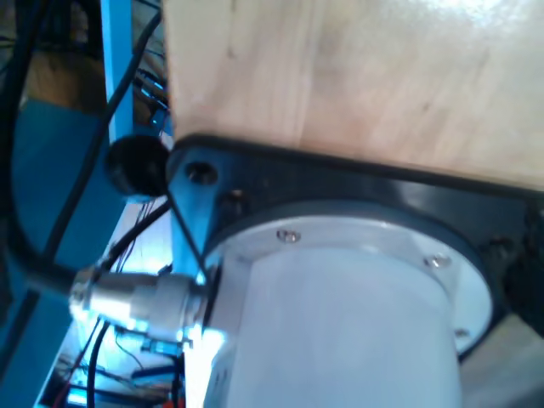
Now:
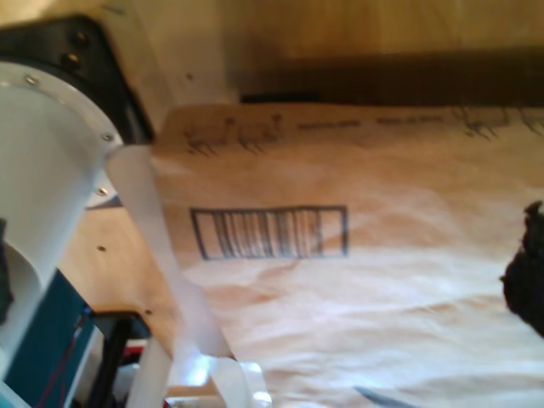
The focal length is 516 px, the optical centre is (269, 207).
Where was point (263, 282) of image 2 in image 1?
out of view
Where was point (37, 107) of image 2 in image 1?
[446, 321]
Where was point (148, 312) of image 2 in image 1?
out of view
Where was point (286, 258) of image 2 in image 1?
out of view
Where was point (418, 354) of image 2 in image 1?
out of view
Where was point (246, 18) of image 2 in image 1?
out of view
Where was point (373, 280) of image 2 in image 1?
out of view
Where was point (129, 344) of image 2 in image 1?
out of view
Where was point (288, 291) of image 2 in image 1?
out of view
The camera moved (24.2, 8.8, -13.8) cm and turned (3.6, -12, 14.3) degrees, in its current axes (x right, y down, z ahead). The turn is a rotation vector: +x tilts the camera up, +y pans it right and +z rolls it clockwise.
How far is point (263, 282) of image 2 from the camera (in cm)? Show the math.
In image 1: out of view, so can't triangulate
Depth by eye ≈ 28.9 cm
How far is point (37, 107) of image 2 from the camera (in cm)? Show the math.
In image 1: (446, 321)
Lens distortion: small
Without the rotation = (446, 321) rotated by (-3.6, 12, -14.3) degrees = (612, 302)
Disparity in x = 612 - 37 = 575 px
Pixels from centre = 612 - 269 = 343 px
Depth = (focal length × move right - pixels from centre × move ahead) / disparity = (516 × 24.2 - 343 × (-13.8)) / 575 = (12487.2 - (-4733.4)) / 575 = 17220.6 / 575 = 29.9 cm
